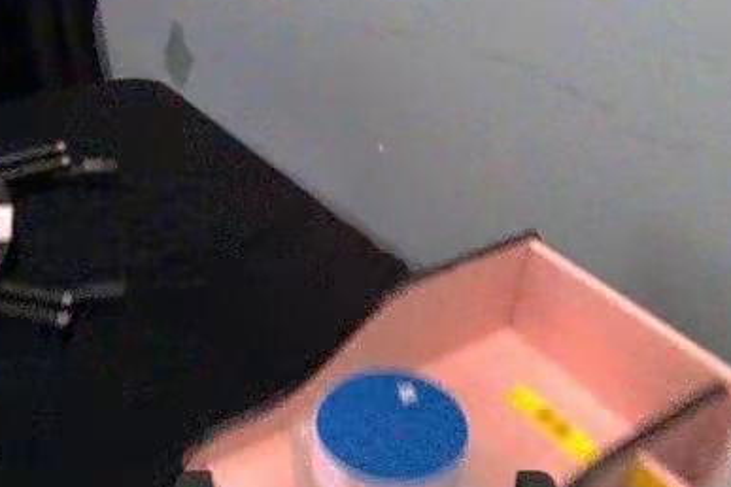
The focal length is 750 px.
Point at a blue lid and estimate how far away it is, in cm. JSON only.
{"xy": [391, 427], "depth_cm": 24.9}
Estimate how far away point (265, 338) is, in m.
0.50
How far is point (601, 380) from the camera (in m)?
0.34
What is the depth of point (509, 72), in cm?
43.4
